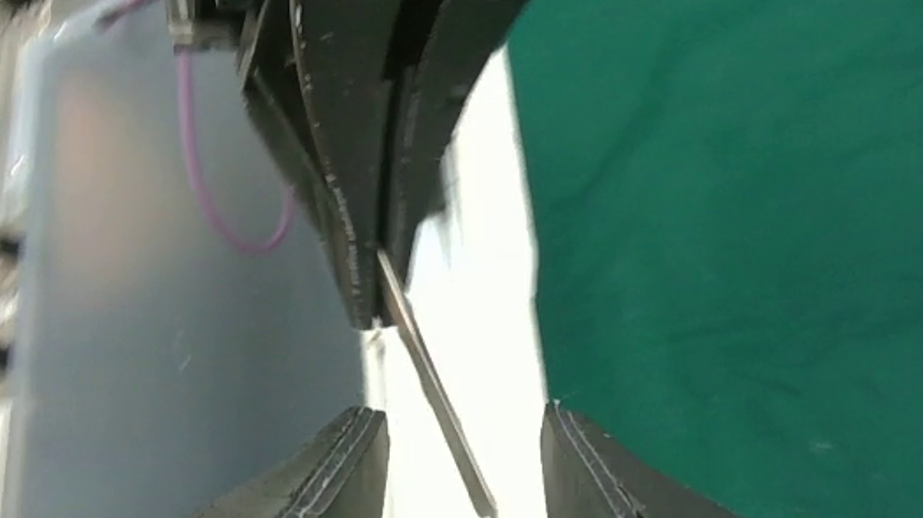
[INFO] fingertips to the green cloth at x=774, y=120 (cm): 36
